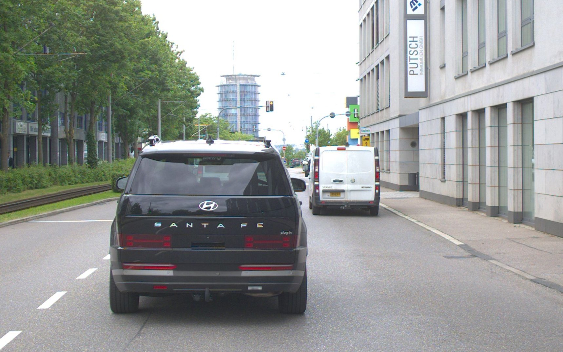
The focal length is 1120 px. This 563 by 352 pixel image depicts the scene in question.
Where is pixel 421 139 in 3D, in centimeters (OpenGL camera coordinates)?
(612, 160, -4892)

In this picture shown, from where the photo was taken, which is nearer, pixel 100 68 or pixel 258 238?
pixel 258 238

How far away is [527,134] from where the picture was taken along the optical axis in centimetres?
2557

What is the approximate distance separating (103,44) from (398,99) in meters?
19.3

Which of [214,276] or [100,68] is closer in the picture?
[214,276]

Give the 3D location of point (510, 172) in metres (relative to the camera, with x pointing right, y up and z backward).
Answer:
(5.76, 0.08, -28.29)

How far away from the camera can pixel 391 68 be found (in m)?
57.7

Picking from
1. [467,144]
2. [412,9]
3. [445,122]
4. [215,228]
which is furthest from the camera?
[412,9]

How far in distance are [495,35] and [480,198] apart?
4.92 meters

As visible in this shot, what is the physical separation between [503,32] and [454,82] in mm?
8003

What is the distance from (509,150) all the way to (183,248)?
1984cm

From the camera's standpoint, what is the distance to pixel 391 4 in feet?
189

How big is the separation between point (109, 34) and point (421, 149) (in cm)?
2511

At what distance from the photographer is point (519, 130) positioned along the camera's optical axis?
25.9 meters

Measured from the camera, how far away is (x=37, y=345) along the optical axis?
921cm

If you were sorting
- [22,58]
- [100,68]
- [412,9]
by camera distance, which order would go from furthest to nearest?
[100,68] → [412,9] → [22,58]

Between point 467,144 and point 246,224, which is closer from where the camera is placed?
point 246,224

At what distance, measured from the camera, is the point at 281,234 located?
31.9 feet

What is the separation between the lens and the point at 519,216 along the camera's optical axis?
26032mm

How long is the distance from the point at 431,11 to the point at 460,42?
4825 millimetres

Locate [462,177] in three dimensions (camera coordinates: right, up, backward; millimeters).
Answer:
(5538, -37, -34374)

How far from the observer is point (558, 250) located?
63.3 ft

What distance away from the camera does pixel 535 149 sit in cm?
2550
